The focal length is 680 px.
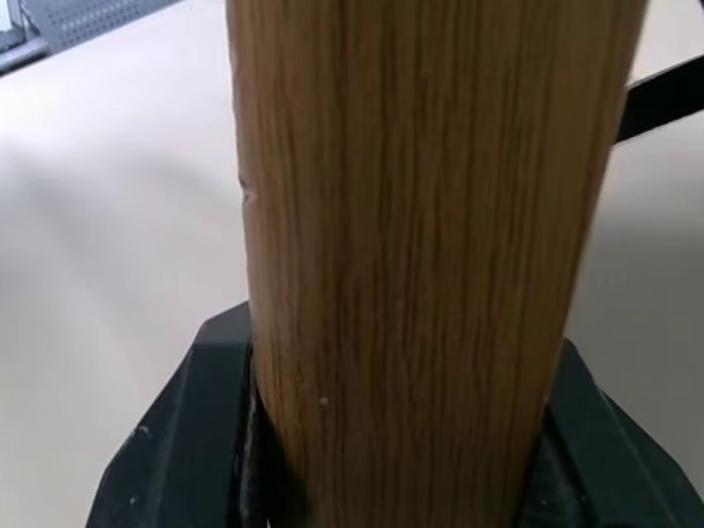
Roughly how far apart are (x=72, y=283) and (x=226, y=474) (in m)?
0.201

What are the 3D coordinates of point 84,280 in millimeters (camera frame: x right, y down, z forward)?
(-96, 6, 235)

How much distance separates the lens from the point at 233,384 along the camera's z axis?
0.067 m

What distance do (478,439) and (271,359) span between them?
21mm

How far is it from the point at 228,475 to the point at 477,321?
0.98 inches

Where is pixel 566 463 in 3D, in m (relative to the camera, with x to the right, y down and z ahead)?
(0.019, 0.018, 0.063)

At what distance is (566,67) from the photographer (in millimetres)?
52

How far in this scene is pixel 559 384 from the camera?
0.072m

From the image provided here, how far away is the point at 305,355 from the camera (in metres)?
0.060

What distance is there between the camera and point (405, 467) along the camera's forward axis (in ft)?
0.214

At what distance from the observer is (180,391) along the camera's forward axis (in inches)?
2.64

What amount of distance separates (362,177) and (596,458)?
0.034m

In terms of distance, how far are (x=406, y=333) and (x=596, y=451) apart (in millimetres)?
22

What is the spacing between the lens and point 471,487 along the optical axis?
6.7 cm

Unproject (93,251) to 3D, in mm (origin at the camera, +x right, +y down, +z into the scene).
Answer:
(-100, -5, 255)

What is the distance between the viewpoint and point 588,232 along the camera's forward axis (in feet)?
0.191

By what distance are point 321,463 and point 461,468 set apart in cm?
1.3

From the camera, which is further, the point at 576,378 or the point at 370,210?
the point at 576,378

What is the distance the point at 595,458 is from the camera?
62mm
